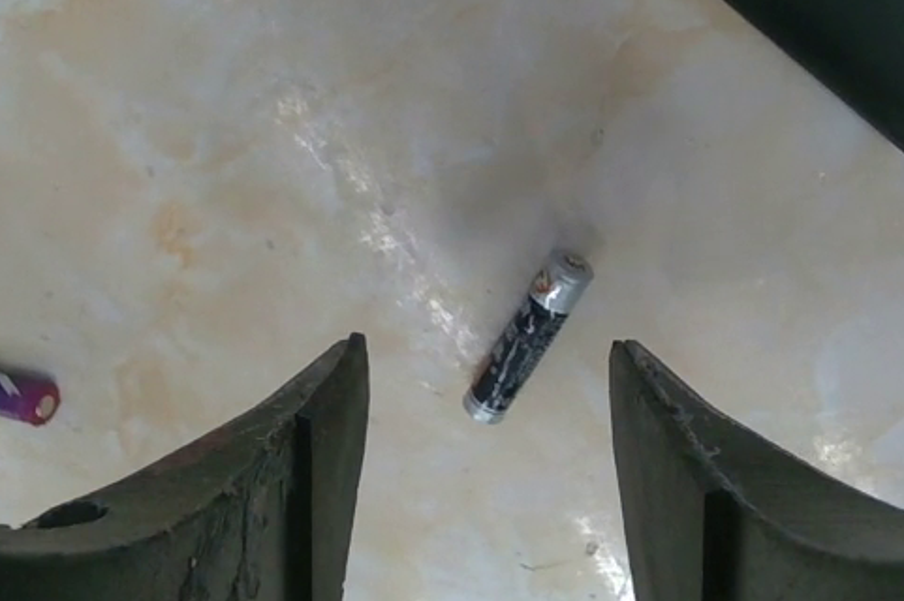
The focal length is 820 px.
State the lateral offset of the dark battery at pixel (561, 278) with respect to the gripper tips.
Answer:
14 mm to the right
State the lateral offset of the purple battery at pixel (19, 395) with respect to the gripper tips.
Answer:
119 mm to the left
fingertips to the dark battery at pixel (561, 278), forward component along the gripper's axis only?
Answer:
20 mm
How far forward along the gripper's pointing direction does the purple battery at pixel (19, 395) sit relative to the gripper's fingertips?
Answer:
22 mm
